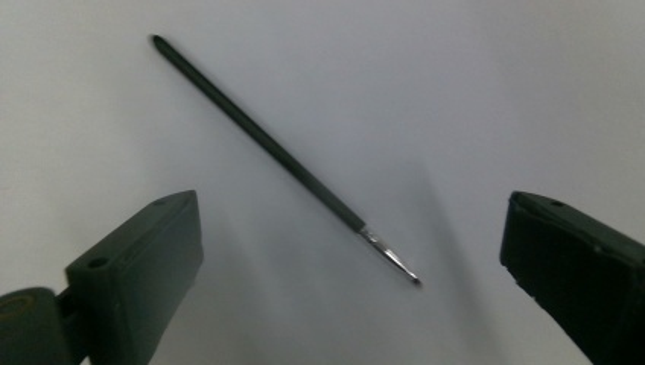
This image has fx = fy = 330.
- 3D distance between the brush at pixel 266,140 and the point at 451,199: 3.2 in
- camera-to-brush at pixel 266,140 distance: 5.4 in
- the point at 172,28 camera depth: 5.3 in
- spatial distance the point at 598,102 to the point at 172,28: 7.0 in
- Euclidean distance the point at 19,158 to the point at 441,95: 7.1 in
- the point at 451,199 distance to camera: 5.5 in
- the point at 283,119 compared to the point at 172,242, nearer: the point at 172,242
